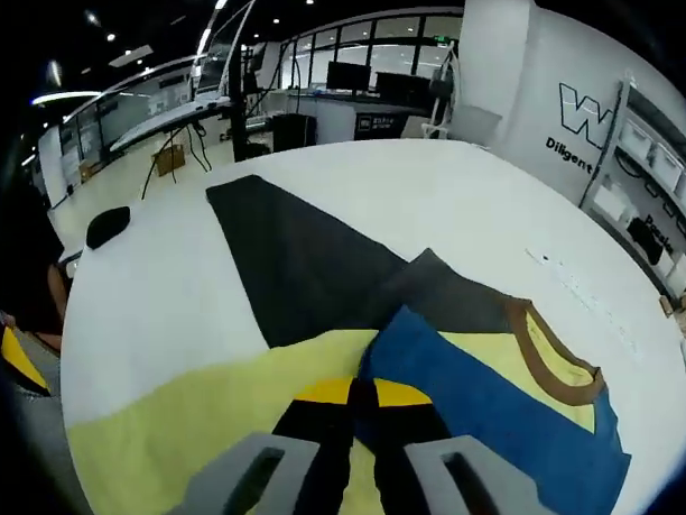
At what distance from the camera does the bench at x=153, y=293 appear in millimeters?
From the lens, the bench at x=153, y=293 is about 165 mm away.
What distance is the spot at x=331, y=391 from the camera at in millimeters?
The range from the camera to the spot at x=331, y=391 is 89 mm.
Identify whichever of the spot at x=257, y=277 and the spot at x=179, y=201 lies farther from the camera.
Comparing the spot at x=179, y=201 and the spot at x=257, y=277, the more distant object is the spot at x=179, y=201.
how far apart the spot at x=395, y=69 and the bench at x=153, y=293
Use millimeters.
The Euclidean distance from the spot at x=395, y=69 to the bench at x=153, y=293 measures 4097 mm.
